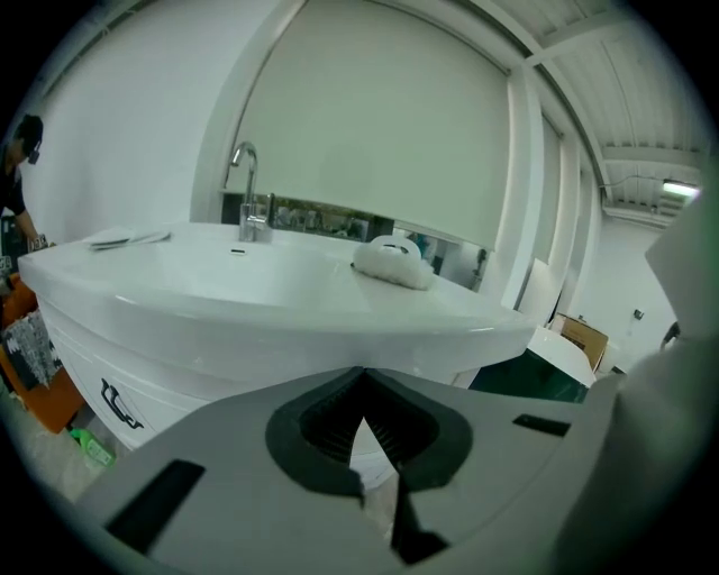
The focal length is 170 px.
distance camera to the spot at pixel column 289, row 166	59.0cm
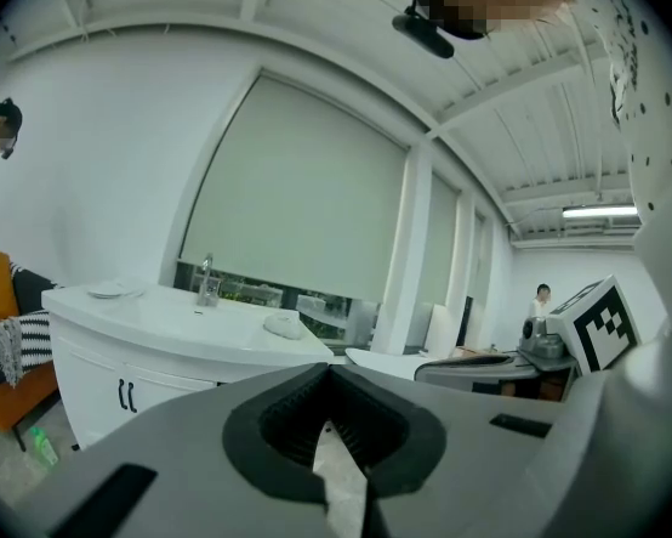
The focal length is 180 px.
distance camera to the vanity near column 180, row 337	37.6cm
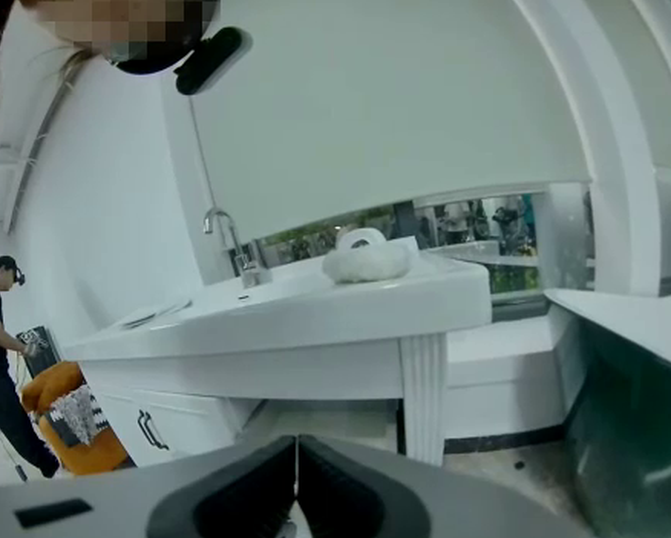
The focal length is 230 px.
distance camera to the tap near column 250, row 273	71.2cm
